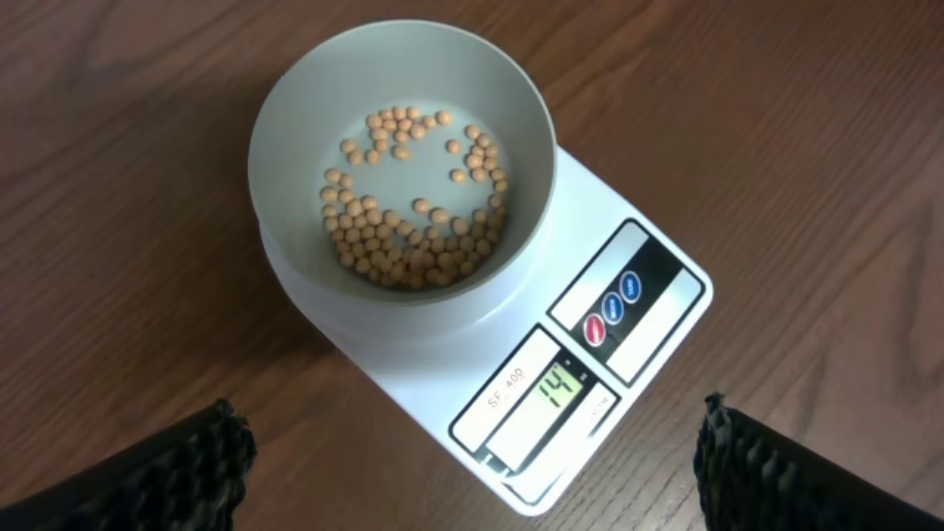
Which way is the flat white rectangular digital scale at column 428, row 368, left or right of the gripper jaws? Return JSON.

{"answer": "left"}

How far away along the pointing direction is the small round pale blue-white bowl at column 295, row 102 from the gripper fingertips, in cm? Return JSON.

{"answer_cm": 13.9}

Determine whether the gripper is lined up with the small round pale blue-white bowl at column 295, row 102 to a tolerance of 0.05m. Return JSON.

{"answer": false}

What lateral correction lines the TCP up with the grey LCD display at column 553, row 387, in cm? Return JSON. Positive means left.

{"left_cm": -3.9}

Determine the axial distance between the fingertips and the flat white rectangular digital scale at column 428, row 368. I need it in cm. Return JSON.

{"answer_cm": 11.2}

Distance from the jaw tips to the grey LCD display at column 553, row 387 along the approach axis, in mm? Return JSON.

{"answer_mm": 111}

